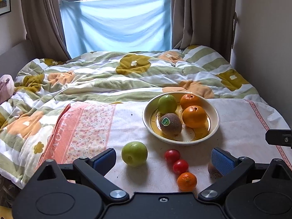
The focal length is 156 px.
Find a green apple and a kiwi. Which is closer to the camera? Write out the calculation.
Green apple: pixel (167, 104), depth ≈ 40.9 cm
Kiwi: pixel (171, 125), depth ≈ 35.2 cm
Compare the depths: 35.2 < 40.9
Answer: kiwi
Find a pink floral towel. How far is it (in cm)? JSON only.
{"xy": [83, 127], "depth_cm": 40.0}
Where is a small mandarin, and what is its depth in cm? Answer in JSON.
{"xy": [186, 181], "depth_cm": 26.2}
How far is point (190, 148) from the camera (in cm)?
35.5
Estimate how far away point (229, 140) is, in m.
0.371
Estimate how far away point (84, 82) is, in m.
0.937
